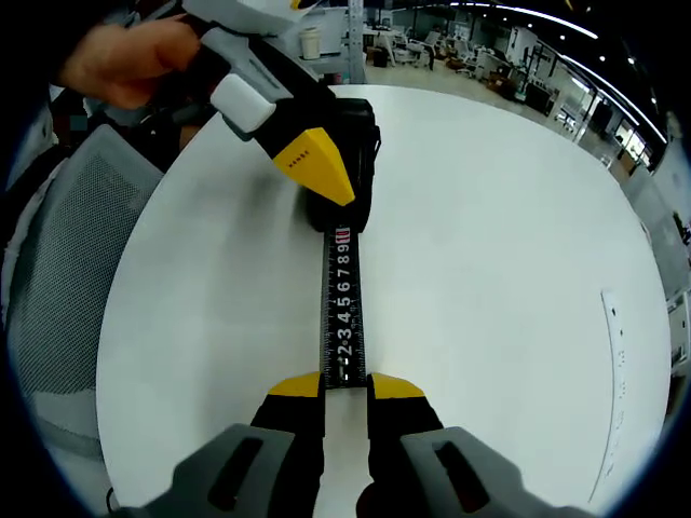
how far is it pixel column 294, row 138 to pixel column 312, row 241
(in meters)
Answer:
0.085 m
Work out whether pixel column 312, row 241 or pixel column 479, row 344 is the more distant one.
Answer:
pixel column 312, row 241
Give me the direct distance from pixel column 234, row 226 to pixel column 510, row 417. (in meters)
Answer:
0.269 m
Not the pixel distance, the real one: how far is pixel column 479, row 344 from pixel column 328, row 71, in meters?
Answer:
0.947 m
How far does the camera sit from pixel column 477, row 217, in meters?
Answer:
0.184 m
